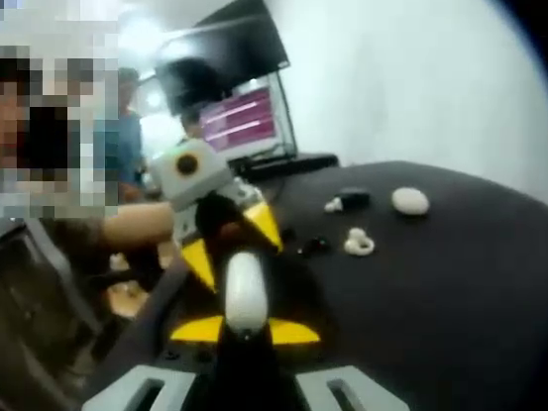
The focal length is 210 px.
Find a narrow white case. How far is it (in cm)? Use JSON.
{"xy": [246, 291], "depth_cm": 8.7}
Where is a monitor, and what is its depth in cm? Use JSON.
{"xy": [226, 93], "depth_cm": 77.1}
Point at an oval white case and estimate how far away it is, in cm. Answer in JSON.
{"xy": [409, 198], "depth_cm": 20.7}
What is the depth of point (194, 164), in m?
0.214
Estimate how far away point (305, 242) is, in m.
0.225
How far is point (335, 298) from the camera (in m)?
0.132
